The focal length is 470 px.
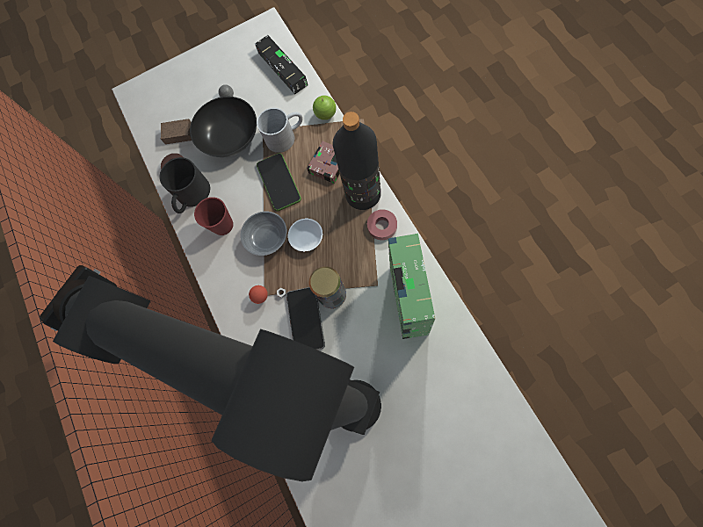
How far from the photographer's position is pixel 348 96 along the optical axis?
209.3cm

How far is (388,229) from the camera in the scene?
1.093 m

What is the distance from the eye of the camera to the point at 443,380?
100.3 cm

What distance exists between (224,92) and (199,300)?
3.007 feet

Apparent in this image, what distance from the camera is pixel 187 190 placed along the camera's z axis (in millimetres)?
1112

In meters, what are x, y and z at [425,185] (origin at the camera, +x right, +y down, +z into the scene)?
(0.306, -0.320, 1.927)

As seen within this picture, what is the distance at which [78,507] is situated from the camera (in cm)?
168.5

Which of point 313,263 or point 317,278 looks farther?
point 313,263

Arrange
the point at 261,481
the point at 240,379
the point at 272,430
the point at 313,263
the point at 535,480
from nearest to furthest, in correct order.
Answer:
the point at 272,430 < the point at 240,379 < the point at 535,480 < the point at 313,263 < the point at 261,481

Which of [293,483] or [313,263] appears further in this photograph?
[313,263]

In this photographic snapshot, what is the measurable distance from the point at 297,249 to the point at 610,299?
1257 mm

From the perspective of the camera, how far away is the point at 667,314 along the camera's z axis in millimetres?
1685

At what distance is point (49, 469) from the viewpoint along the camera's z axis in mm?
1735

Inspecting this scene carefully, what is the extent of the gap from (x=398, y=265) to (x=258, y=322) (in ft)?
1.265

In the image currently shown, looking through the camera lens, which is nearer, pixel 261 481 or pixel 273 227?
pixel 273 227

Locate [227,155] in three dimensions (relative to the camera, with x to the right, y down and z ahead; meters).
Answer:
(-0.309, -0.269, 1.161)

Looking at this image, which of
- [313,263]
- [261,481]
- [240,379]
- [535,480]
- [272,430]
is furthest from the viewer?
[261,481]

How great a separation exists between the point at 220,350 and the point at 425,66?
201.2 centimetres

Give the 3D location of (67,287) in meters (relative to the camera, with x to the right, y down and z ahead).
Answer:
(-0.390, 0.033, 0.641)

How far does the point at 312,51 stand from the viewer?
2186mm

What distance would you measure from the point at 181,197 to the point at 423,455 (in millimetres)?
808

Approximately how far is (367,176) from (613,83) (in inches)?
62.25

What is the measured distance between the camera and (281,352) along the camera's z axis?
12.90 inches
